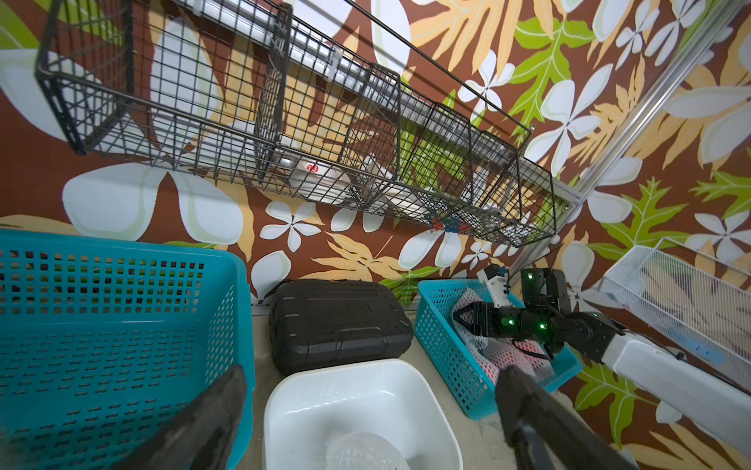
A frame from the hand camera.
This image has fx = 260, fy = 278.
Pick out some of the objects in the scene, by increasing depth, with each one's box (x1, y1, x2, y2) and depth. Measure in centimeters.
teal plastic basket: [0, 230, 255, 469]; 32.4 cm
black hard case: [269, 280, 413, 375]; 40.4 cm
white plastic tub: [264, 359, 463, 470]; 42.7 cm
teal plastic basket: [415, 279, 582, 420]; 45.4 cm

